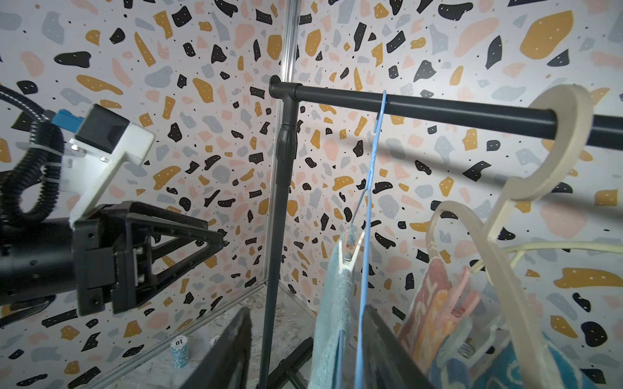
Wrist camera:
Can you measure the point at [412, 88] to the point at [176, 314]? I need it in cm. 91.8 centimetres
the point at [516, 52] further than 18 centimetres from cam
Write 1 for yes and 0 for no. 1
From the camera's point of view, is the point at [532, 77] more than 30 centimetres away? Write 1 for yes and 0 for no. 1
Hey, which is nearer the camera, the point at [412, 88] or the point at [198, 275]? the point at [412, 88]
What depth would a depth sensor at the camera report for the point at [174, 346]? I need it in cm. 57.4 centimetres
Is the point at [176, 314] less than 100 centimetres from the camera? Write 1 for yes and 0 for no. 1
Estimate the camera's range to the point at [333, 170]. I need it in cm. 67.9 centimetres
